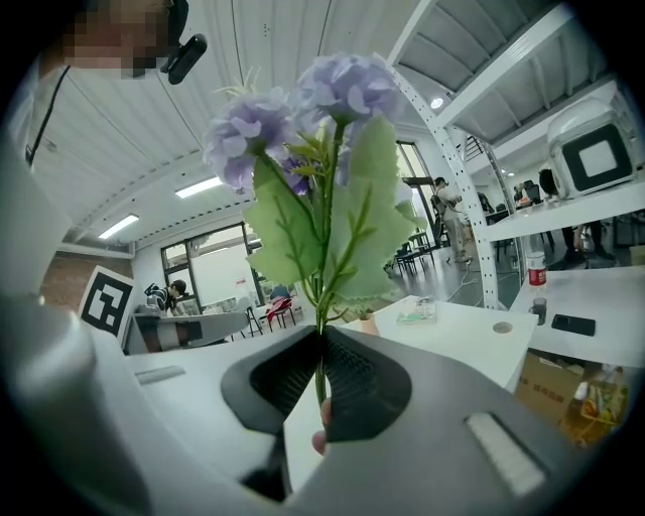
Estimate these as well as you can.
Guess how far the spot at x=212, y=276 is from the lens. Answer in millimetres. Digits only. 3250
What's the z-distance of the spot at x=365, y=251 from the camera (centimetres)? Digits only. 9
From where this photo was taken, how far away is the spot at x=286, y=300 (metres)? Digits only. 2.64
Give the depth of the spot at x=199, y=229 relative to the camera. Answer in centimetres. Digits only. 316
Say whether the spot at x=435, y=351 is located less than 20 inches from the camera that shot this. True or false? True.
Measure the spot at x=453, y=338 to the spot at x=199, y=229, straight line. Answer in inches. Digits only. 180
